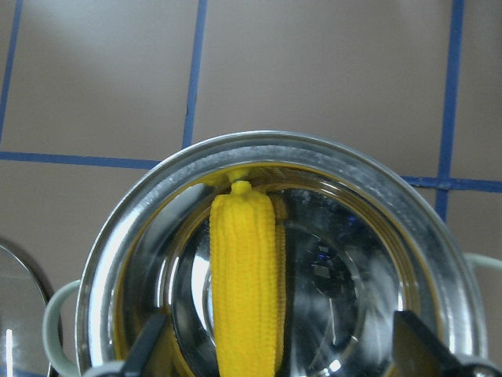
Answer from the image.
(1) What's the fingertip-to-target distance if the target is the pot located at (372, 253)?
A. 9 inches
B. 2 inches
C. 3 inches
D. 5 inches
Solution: D. 5 inches
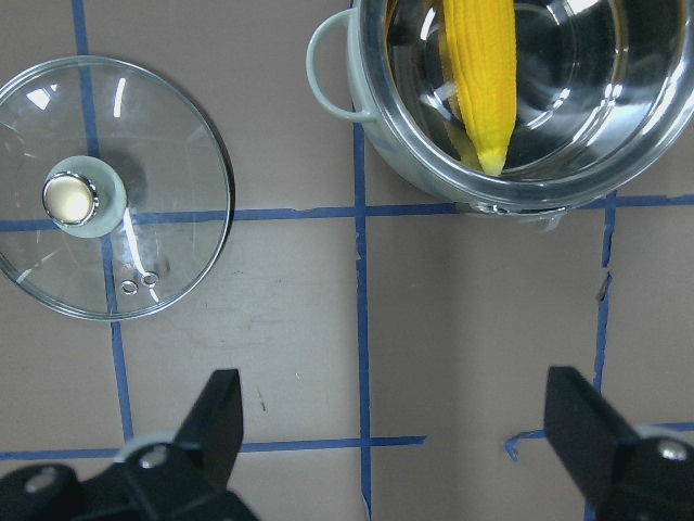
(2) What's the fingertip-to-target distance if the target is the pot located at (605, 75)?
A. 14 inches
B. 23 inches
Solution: A. 14 inches
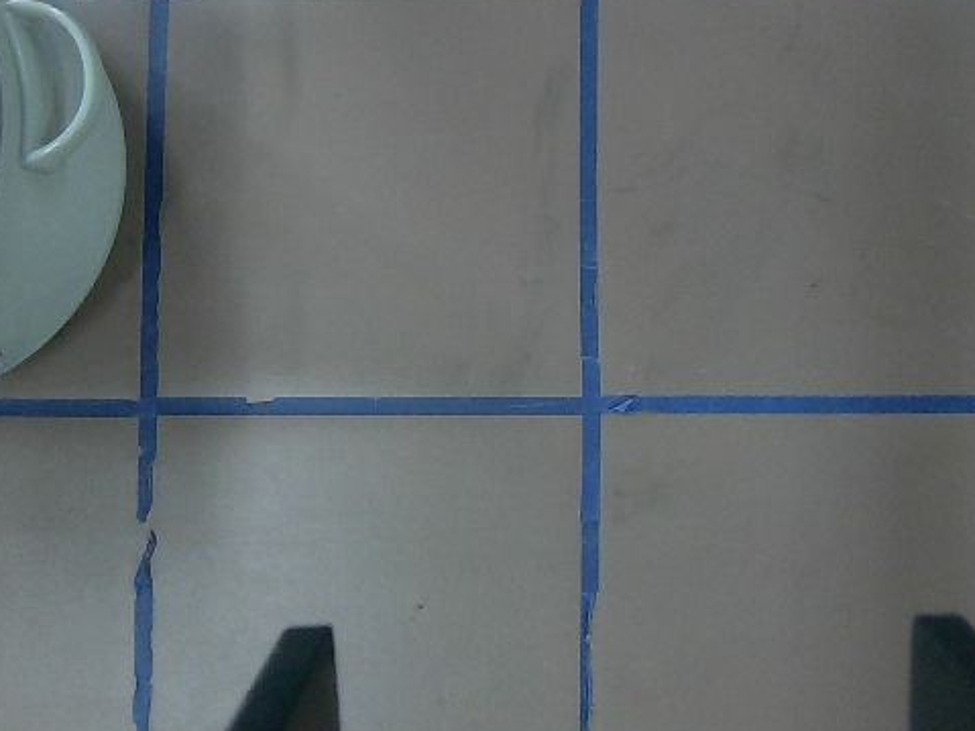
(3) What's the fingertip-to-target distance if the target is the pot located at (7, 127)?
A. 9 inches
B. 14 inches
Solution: B. 14 inches
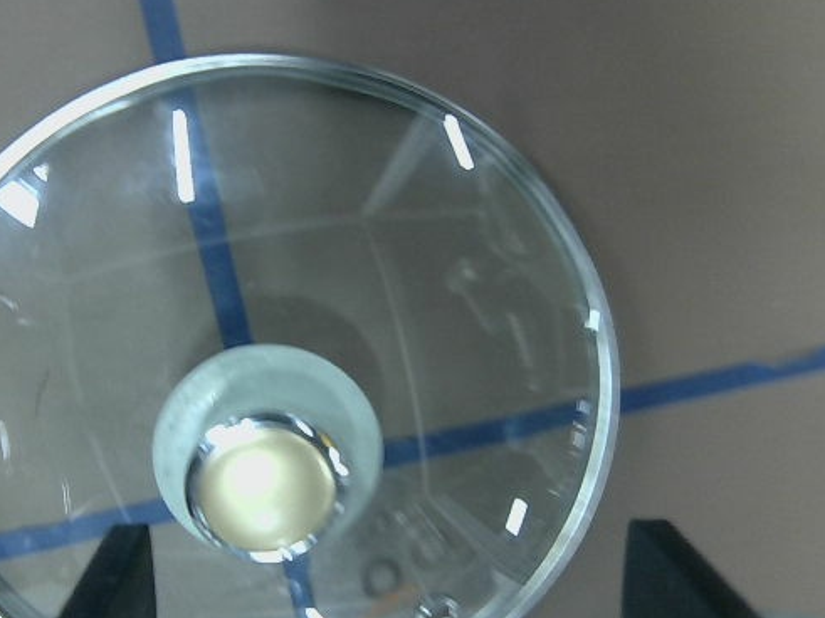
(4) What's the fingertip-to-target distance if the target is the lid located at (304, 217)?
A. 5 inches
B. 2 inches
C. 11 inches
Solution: A. 5 inches
